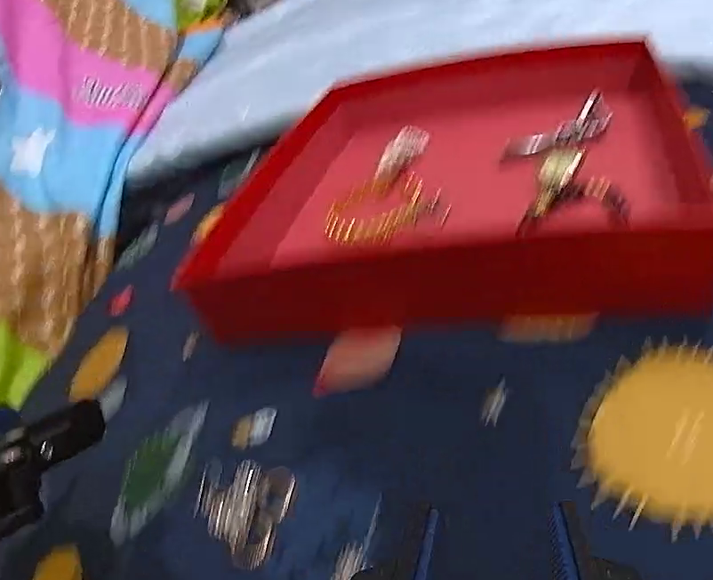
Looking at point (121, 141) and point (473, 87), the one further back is point (121, 141).
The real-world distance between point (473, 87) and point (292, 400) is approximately 271mm.
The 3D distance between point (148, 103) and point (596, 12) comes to 521mm.
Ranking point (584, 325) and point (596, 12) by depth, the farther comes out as point (596, 12).
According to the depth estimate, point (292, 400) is 239mm from the camera.
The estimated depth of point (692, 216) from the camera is 162mm.
